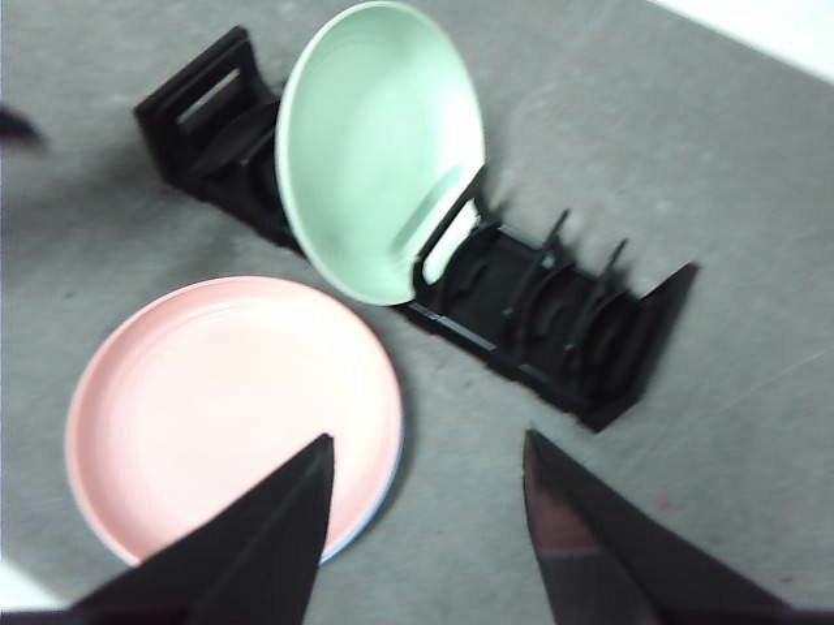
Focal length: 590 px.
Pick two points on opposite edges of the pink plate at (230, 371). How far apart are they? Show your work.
Physical size: about 21.0 cm
Edge pixels: (67, 421), (400, 416)
Size in the image = sqrt((400 - 67)^2 + (421 - 416)^2) = 333 px
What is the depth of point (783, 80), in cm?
63.3
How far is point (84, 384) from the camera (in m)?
0.382
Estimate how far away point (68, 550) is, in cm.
36.3
